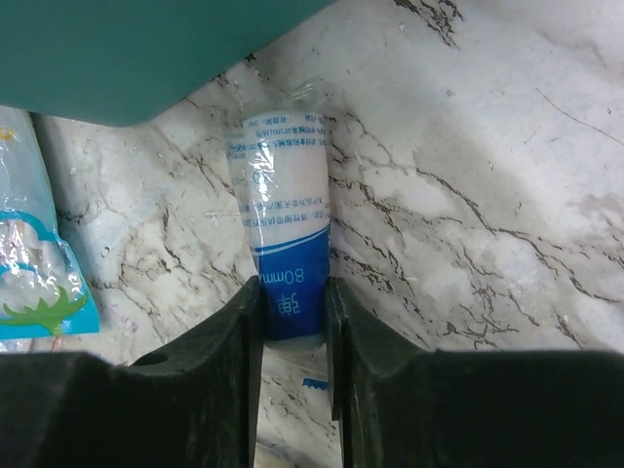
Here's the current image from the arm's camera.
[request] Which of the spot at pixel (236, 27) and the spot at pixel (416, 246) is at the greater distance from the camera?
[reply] The spot at pixel (416, 246) sits farther back.
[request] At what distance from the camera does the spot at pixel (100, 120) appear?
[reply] It's about 14.5 centimeters away.
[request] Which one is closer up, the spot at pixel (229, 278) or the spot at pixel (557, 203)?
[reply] The spot at pixel (557, 203), by the look of it.
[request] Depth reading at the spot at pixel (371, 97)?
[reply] Close to 14.6 centimeters.
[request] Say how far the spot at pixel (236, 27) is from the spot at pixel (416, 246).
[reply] They're about 10.0 centimeters apart.
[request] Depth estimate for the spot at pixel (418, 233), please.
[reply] It's about 14.7 centimeters away.
